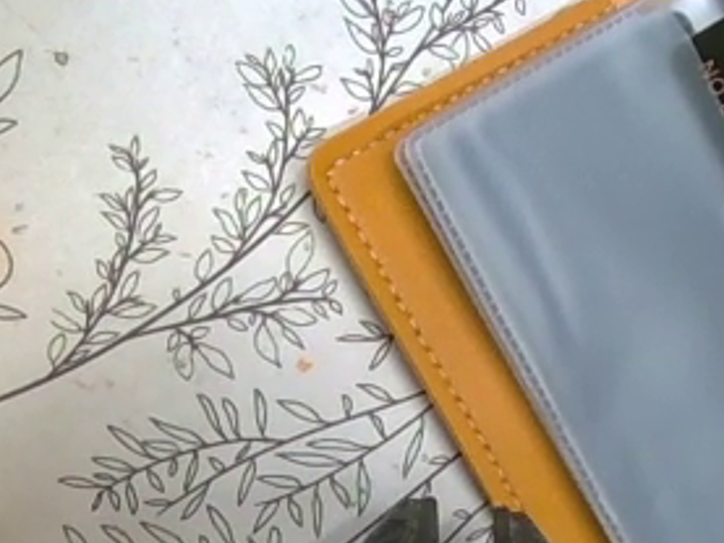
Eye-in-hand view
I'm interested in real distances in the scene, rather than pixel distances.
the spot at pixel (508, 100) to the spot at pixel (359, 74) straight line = 0.023 m
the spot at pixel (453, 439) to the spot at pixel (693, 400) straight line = 0.040 m
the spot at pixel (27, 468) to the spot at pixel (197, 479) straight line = 0.023 m
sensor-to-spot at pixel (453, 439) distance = 0.159 m
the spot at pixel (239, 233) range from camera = 0.155 m
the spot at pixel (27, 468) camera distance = 0.147 m
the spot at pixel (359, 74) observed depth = 0.160 m
